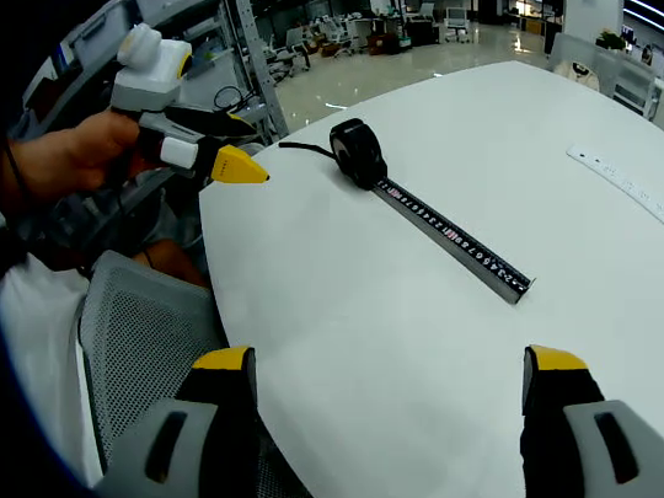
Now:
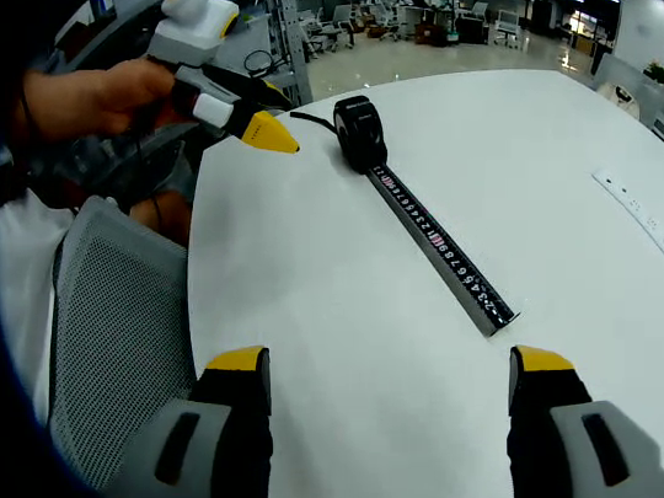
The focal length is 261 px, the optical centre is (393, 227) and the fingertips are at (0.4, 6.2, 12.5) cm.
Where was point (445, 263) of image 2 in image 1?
[464, 253]
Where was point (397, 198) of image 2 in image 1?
[407, 206]
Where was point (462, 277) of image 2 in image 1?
[481, 260]
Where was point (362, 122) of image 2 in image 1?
[361, 143]
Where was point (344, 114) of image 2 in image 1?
[344, 138]
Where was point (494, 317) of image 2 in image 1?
[515, 286]
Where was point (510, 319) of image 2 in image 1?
[529, 285]
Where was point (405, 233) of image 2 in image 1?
[422, 235]
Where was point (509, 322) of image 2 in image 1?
[528, 288]
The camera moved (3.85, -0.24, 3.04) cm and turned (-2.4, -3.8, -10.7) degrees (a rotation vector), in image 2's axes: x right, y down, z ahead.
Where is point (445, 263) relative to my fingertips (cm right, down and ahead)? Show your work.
Same point in image 1: (464, 253)
Lens distortion: small
With the camera's turn undone = (464, 253) rotated by (2.4, 3.8, 10.7) degrees = (477, 257)
Shift in x = 477 - 445 = 32 px
Pixels from centre = 477 - 393 = 84 px
Depth = (focal length × move right - pixels from centre × move ahead) / shift = (261 × 3.85 - 84 × 3.04) / 32 = (1004.85 - 255.36) / 32 = 749.49 / 32 = 23.4 cm
Right of the camera = (x - centre x) × depth / focal length = (445 - 393) × 23.4 / 261 = 4.7 cm
Down from the camera = (y - centre y) × depth / focal length = (263 - 227) × 23.4 / 261 = 3.2 cm
Offset = (right, down, depth) - fingertips = (4.7, 3.2, 23.4) - (0.4, 6.2, 12.5) = (4.3, -3.0, 10.9) cm
Between the fingers? no
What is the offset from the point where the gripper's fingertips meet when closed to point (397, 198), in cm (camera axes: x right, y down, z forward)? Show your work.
Same point in image 1: (407, 206)
Lens distortion: small
With the camera's turn undone = (407, 206) rotated by (2.4, 3.8, 10.7) degrees = (429, 199)
Shift in x = 429 - 397 = 32 px
Pixels from centre = 429 - 393 = 36 px
Depth = (focal length × move right - pixels from centre × move ahead) / shift = (261 × 3.85 - 36 × 3.04) / 32 = (1004.85 - 109.44) / 32 = 895.41 / 32 = 28.0 cm
Right of the camera = (x - centre x) × depth / focal length = (397 - 393) × 28.0 / 261 = 0.4 cm
Down from the camera = (y - centre y) × depth / focal length = (198 - 227) × 28.0 / 261 = -3.1 cm
Offset = (right, down, depth) - fingertips = (0.4, -3.1, 28.0) - (0.4, 6.2, 12.5) = (0.0, -9.3, 15.5) cm
Between the fingers? no
